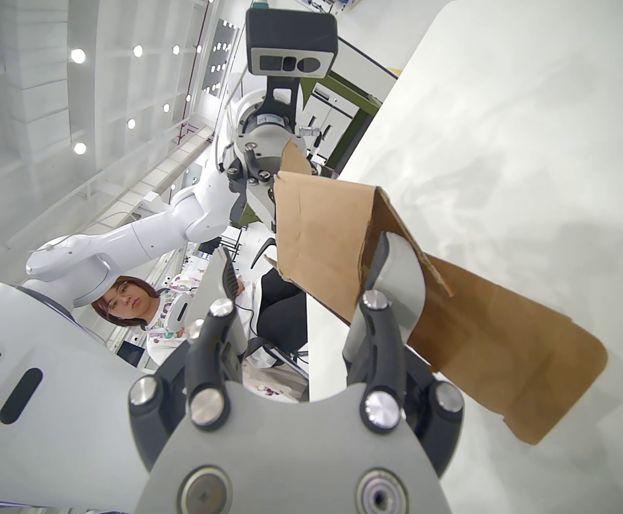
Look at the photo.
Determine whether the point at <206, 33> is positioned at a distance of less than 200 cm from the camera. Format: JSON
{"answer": false}
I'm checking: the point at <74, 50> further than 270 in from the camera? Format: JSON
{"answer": false}
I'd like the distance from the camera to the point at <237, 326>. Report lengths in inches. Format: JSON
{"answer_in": 3.4}
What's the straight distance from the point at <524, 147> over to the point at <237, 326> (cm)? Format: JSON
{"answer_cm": 26.9}
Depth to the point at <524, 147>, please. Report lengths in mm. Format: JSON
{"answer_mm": 190}
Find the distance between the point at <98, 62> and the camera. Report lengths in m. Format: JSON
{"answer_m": 3.396}
